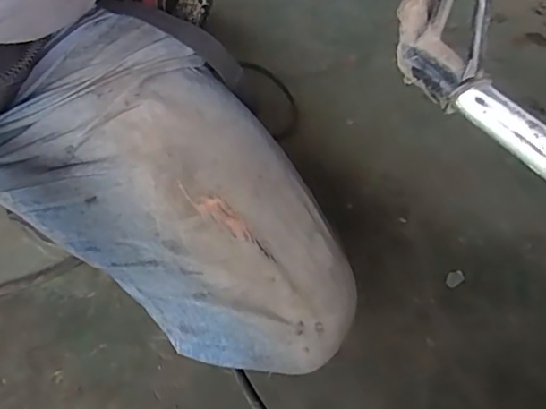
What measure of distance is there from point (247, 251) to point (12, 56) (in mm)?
219

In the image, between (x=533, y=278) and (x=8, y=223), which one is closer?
(x=8, y=223)

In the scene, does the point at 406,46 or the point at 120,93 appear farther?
the point at 120,93

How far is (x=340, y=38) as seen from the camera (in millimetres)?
1029

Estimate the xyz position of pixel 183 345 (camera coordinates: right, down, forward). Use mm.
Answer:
(-72, 108, 413)

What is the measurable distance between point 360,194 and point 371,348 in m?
0.219

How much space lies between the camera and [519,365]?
0.621m

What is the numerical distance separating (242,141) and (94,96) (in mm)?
122

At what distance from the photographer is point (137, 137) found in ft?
1.260

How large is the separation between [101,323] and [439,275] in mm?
411

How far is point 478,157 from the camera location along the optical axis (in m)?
0.827

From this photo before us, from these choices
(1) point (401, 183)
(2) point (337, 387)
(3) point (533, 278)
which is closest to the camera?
(2) point (337, 387)

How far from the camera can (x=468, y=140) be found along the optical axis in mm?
844

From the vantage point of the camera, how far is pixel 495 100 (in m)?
0.305

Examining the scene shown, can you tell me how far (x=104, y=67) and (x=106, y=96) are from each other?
29mm

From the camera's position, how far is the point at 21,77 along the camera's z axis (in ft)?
1.121

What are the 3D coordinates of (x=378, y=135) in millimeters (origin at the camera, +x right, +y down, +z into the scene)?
(160, -111, 848)

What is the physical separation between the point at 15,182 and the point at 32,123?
1.91 inches

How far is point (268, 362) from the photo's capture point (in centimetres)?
41.3

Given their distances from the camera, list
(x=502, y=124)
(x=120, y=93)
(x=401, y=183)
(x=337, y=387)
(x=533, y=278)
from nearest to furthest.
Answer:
(x=502, y=124) → (x=120, y=93) → (x=337, y=387) → (x=533, y=278) → (x=401, y=183)

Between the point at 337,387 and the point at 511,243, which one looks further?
the point at 511,243

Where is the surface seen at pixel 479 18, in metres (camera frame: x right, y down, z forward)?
(0.110, -0.102, 0.295)

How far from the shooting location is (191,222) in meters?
0.385
